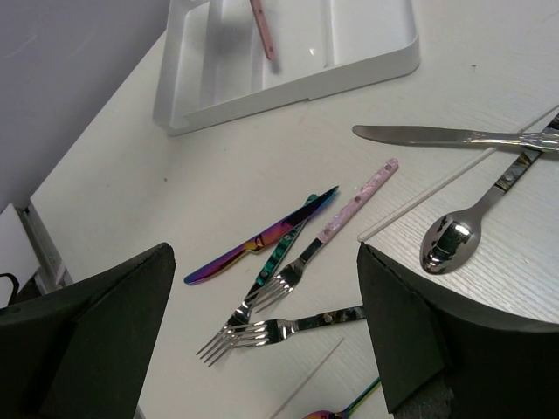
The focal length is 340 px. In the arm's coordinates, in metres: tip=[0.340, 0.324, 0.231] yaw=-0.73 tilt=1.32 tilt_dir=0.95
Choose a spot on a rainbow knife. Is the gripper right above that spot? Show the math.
Rainbow knife: pixel (284, 226)
Spot straight below the gripper: (361, 312)
Gap right in the picture ≈ -0.074 m
Gap up in the picture ≈ 0.095 m
Picture right, in the arm's axes = (cos(yaw), sin(yaw)) = (cos(-0.73), sin(-0.73)) = (0.745, -0.667)
Picture up, in the arm's axes = (-sin(yaw), cos(yaw)) = (0.667, 0.745)
Move = gap right × picture right + gap up × picture up = -0.074 × (0.745, -0.667) + 0.095 × (0.667, 0.745) = (0.008, 0.120) m
Goal = tip + move = (0.340, 0.324) + (0.008, 0.120) = (0.348, 0.444) m
Distance to move = √(0.008² + 0.120²) = 0.120 m
Lined up (within 0.02 m)? 0.120 ≥ 0.02, so no
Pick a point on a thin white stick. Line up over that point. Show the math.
Thin white stick: pixel (313, 371)
Spot straight below the gripper: (361, 312)
Gap right in the picture ≈ -0.052 m
Gap up in the picture ≈ -0.052 m
Picture right, in the arm's axes = (cos(yaw), sin(yaw)) = (cos(-0.73), sin(-0.73)) = (0.745, -0.667)
Picture up, in the arm's axes = (-sin(yaw), cos(yaw)) = (0.667, 0.745)
Move = gap right × picture right + gap up × picture up = -0.052 × (0.745, -0.667) + (-0.052) × (0.667, 0.745) = (-0.073, -0.004) m
Goal = tip + move = (0.340, 0.324) + (-0.073, -0.004) = (0.267, 0.320) m
Distance to move = √((-0.073)² + (-0.004)²) = 0.073 m
Already lined up (within 0.02 m)? 0.073 ≥ 0.02, so no
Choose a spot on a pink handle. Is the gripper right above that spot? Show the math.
Pink handle: pixel (383, 175)
Spot straight below the gripper: (361, 312)
Gap right in the picture ≈ 0.037 m
Gap up in the picture ≈ 0.135 m
Picture right, in the arm's axes = (cos(yaw), sin(yaw)) = (cos(-0.73), sin(-0.73)) = (0.745, -0.667)
Picture up, in the arm's axes = (-sin(yaw), cos(yaw)) = (0.667, 0.745)
Move = gap right × picture right + gap up × picture up = 0.037 × (0.745, -0.667) + 0.135 × (0.667, 0.745) = (0.118, 0.076) m
Goal = tip + move = (0.340, 0.324) + (0.118, 0.076) = (0.458, 0.400) m
Distance to move = √(0.118² + 0.076²) = 0.140 m
Lined up (within 0.02 m)? 0.140 ≥ 0.02, so no
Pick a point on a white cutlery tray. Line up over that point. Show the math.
White cutlery tray: pixel (334, 45)
Spot straight below the gripper: (361, 312)
Gap right in the picture ≈ 0.000 m
Gap up in the picture ≈ 0.330 m
Picture right, in the arm's axes = (cos(yaw), sin(yaw)) = (cos(-0.73), sin(-0.73)) = (0.745, -0.667)
Picture up, in the arm's axes = (-sin(yaw), cos(yaw)) = (0.667, 0.745)
Move = gap right × picture right + gap up × picture up = 0.000 × (0.745, -0.667) + 0.330 × (0.667, 0.745) = (0.220, 0.246) m
Goal = tip + move = (0.340, 0.324) + (0.220, 0.246) = (0.560, 0.570) m
Distance to move = √(0.220² + 0.246²) = 0.330 m
Already lined up (within 0.02 m)? 0.330 ≥ 0.02, so no
